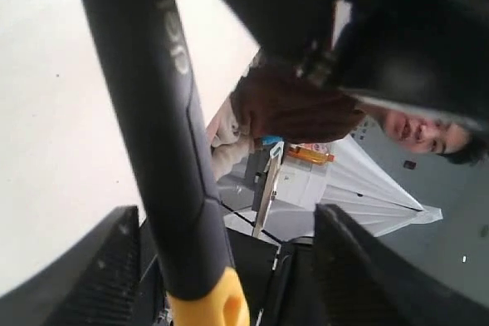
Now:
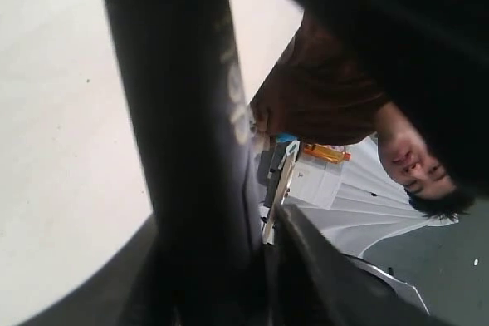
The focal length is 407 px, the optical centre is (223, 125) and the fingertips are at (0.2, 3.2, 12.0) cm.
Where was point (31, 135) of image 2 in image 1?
[5, 121]
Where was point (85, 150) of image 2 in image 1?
[58, 138]
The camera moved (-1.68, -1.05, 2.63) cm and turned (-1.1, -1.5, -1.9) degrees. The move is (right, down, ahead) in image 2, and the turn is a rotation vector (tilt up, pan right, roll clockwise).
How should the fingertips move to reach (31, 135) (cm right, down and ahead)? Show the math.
In image 1: (5, 121)
Lens distortion: small
Corrected for the turn = (5, 121) rotated by (1.1, 1.5, 1.9) degrees = (19, 106)
Parallax in y = 106 − 135 = -29 px
Pixels from centre = 106 − 125 = -19 px
Depth = (focal length × move down − pixels from centre × move ahead) / parallax = (407 × (-1.05) − (-19) × 2.63) / (-29) = (-427.35 − (-49.97)) / (-29) = -377.38 / (-29) = 13.0 cm
Right of the camera = (x − centre x) × depth / focal length = (31 − 223) × 13.0 / 407 = -6.1 cm
Down from the camera = (y − centre y) × depth / focal length = (135 − 125) × 13.0 / 407 = 0.3 cm
Offset = (right, down, depth) − fingertips = (-6.1, 0.3, 13.0) − (0.2, 3.2, 12.0) = (-6.3, -2.9, 1.0) cm
Would the fingertips close on that exact spot? no
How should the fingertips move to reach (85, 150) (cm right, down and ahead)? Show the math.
In image 1: (58, 138)
Lens distortion: small
Corrected for the turn = (58, 138) rotated by (1.1, 1.5, 1.9) degrees = (70, 125)
Parallax in y = 125 − 150 = -25 px
Pixels from centre = 125 − 125 = 0 px
Depth = (focal length × move down − pixels from centre × move ahead) / parallax = (407 × (-1.05) − 0 × 2.63) / (-25) = (-427.35 − 0) / (-25) = -427.35 / (-25) = 17.1 cm
Right of the camera = (x − centre x) × depth / focal length = (85 − 223) × 17.1 / 407 = -5.8 cm
Down from the camera = (y − centre y) × depth / focal length = (150 − 125) × 17.1 / 407 = 1.1 cm
Offset = (right, down, depth) − fingertips = (-5.8, 1.1, 17.1) − (0.2, 3.2, 12.0) = (-6.0, -2.1, 5.1) cm
Would the fingertips close on that exact spot? no
